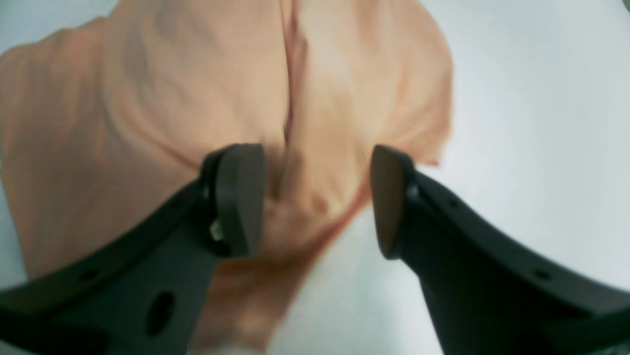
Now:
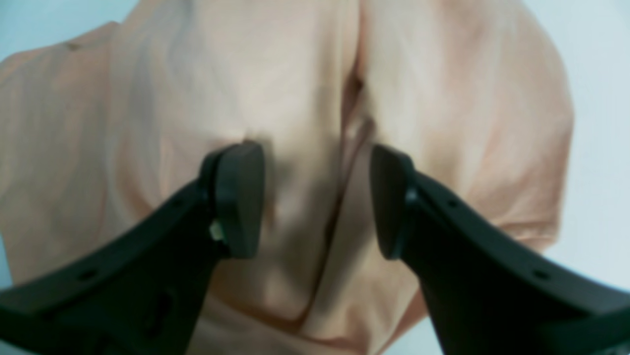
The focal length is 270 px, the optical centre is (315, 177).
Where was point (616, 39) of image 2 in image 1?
[489, 20]
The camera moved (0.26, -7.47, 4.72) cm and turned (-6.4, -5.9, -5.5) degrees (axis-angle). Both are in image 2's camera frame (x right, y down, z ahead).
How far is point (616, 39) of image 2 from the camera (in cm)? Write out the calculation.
Same point in image 1: (489, 20)
Lens distortion: too large to triangulate
Depth ≈ 20.0 cm
